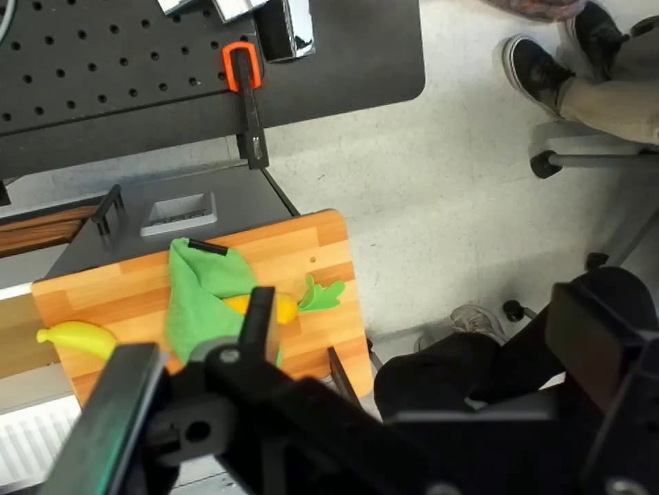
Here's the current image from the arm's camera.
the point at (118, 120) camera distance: 0.44 m.
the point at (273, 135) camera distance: 1.12 m.
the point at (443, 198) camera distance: 1.26 m.
